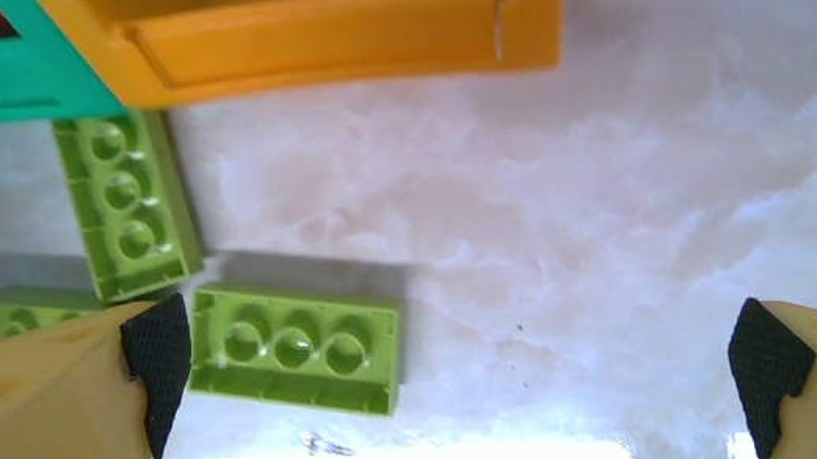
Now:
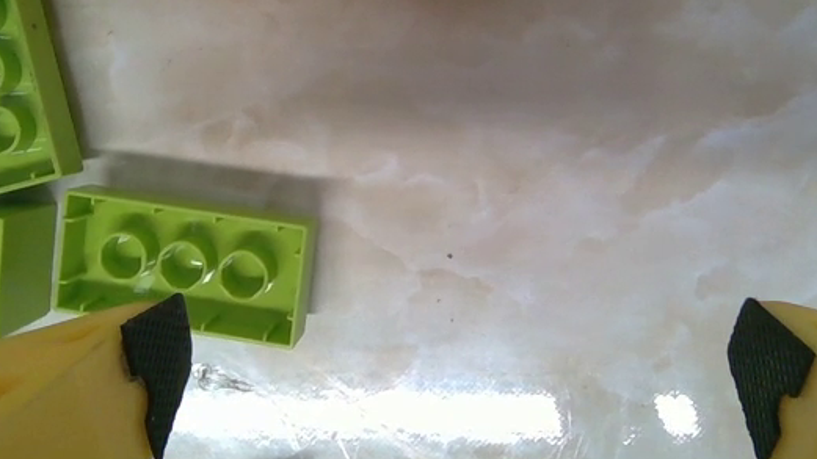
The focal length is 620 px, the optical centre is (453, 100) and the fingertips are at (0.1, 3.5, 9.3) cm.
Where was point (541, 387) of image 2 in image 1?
[610, 444]
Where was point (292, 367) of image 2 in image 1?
[388, 433]
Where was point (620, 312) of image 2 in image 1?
[676, 371]
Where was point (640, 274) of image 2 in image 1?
[691, 336]
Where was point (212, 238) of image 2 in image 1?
[315, 323]
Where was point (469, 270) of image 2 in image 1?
[538, 339]
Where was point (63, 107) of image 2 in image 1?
[186, 216]
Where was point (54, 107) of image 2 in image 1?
[179, 217]
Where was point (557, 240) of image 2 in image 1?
[614, 308]
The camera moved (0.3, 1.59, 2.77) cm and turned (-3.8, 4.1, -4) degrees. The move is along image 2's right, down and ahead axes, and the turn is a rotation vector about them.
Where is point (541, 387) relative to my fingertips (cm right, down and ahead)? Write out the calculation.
Same point in image 1: (610, 444)
Lens distortion: small
With the camera's turn undone = (610, 444) rotated by (3.8, -4.1, 4) degrees = (537, 396)
Parallax in y = 396 - 387 = 9 px, too small to triangulate
Depth by eye ≈ 16.3 cm
Right of the camera = (x - centre x) · depth / focal length = (541 - 453) · 16.3 / 620 = 2.3 cm
Down from the camera = (y - centre y) · depth / focal length = (387 - 100) · 16.3 / 620 = 7.5 cm
Offset = (right, down, depth) - fingertips = (2.3, 7.5, 16.3) - (0.1, 3.5, 9.3) = (2.2, 4.0, 7.0) cm
Between the fingers? no
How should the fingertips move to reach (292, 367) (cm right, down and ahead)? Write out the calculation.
Same point in image 1: (388, 433)
Lens distortion: small
With the camera's turn undone = (388, 433) rotated by (3.8, -4.1, 4) degrees = (324, 378)
Parallax in x = 324 - 292 = 32 px
Pixels from centre = 324 - 453 = -129 px
Depth = (focal length · move right - pixels from centre · move ahead) / parallax = (620 · 0.3 - (-129) · 2.77) / 32 = (186 - (-357.33)) / 32 = 543.33 / 32 = 17.0 cm
Right of the camera = (x - centre x) · depth / focal length = (292 - 453) · 17.0 / 620 = -4.4 cm
Down from the camera = (y - centre y) · depth / focal length = (367 - 100) · 17.0 / 620 = 7.3 cm
Offset = (right, down, depth) - fingertips = (-4.4, 7.3, 17.0) - (0.1, 3.5, 9.3) = (-4.5, 3.8, 7.7) cm
Between the fingers? no
